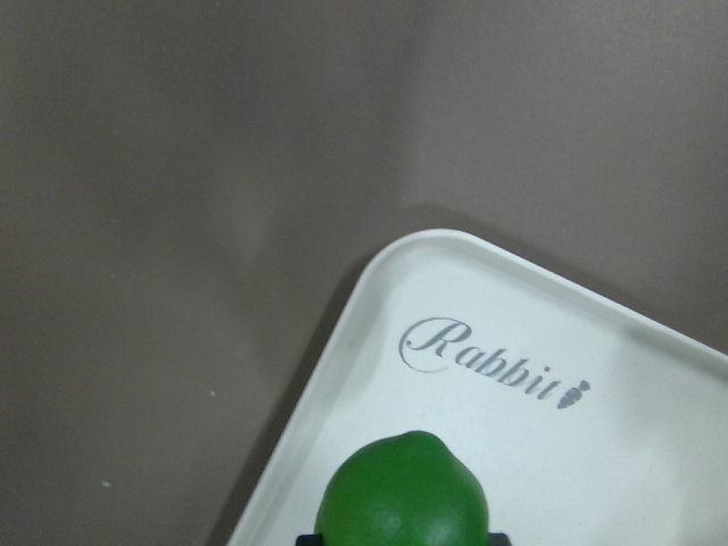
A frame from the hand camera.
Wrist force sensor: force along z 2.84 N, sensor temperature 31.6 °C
Question: How far does the camera sit from point x=217, y=317? Report lengths in inches. No need to be exact. Number only.
Answer: 9

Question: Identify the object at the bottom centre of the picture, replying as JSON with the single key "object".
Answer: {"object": "rounded green fruit-like item with a small pointed tip"}

Question: Answer this for the image: the green lemon located at x=404, y=495 closer to the camera than point x=110, y=461?
Answer: yep

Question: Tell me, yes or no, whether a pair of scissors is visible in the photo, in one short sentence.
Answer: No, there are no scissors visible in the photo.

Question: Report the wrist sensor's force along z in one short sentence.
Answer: The force along z is 2.84 N.

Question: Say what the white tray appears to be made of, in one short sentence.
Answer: The white tray appears to be made of plastic.

